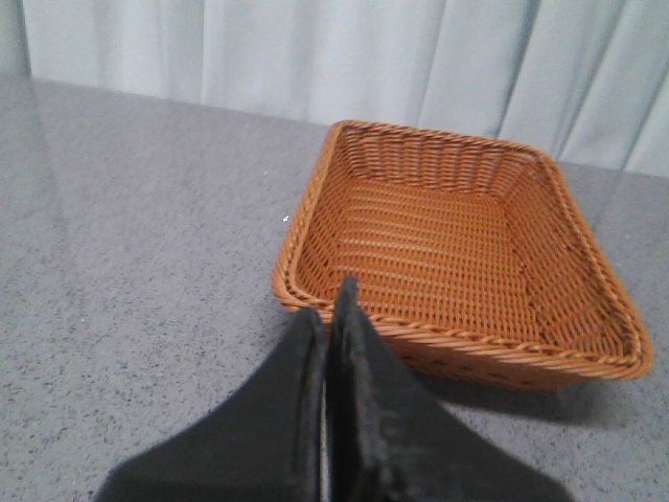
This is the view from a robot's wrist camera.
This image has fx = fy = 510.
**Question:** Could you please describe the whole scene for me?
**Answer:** An empty, orange-brown woven basket sits on a grey speckled surface, with a pale curtain-like backdrop behind it. The dark tip of what seems to be a gripper reaches in from the bottom of the view.

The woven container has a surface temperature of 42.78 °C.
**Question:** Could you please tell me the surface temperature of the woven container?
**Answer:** The surface temperature of the woven container is 42.78 °C.

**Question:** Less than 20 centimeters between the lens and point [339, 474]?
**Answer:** yep

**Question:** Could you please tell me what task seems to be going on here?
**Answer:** The gripper seems to be positioned near a container, though the exact task isn't clear.

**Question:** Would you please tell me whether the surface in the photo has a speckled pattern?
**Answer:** Yes, it does.

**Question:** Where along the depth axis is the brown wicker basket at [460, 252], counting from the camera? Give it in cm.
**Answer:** 48.3 centimeters

